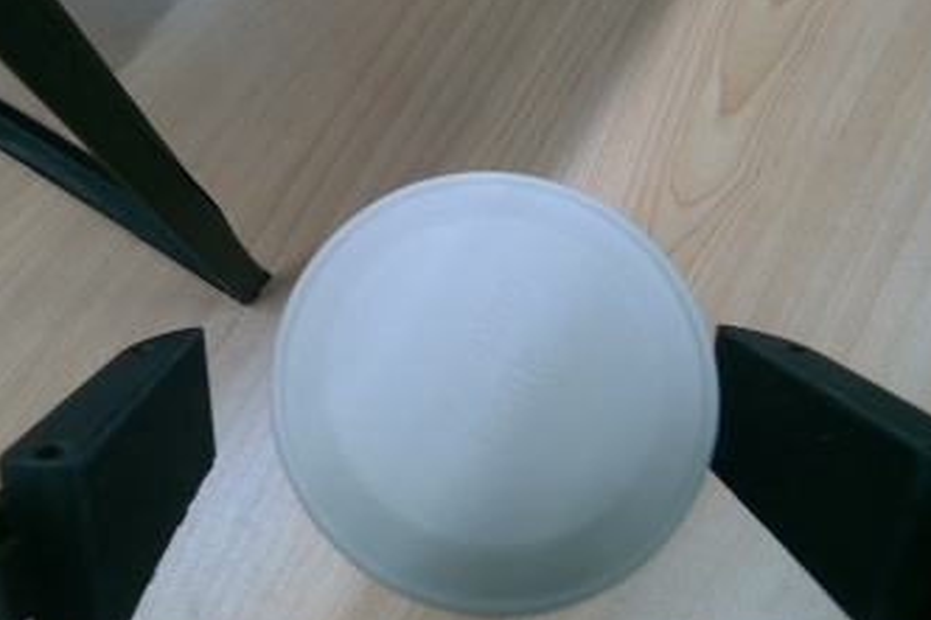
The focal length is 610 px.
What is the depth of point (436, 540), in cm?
9.6
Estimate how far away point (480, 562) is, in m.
0.095
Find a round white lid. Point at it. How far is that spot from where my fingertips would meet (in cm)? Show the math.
Where the fingertips would meet: pixel (442, 360), depth ≈ 11.4 cm
Round white lid: pixel (475, 475), depth ≈ 9.8 cm
Forward = object depth - fingertip depth = 9.8 - 11.4 = -1.6 cm
Right of the fingertips ≈ 0.4 cm
Down from the fingertips ≈ 1.8 cm
Distance = √(forward² + right² + down²) = √((-1.6)² + 0.4² + 1.8²) = 2.4 cm
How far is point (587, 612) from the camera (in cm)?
25.4
